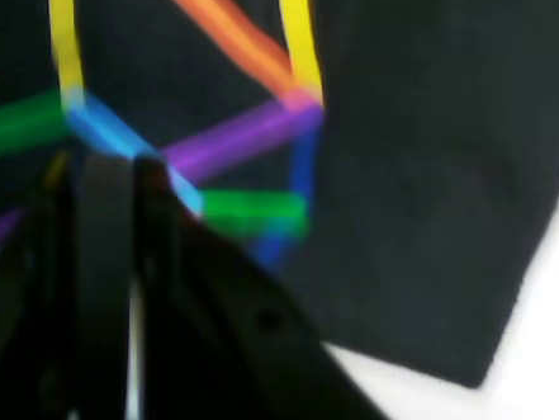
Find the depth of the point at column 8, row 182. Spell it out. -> Nineteen centimetres.
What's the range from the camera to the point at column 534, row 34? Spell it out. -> Eighteen centimetres.
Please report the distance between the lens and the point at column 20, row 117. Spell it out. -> Eighteen centimetres.
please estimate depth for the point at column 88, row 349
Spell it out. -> Nine centimetres.
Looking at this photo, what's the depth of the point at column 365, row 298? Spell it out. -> Nineteen centimetres.
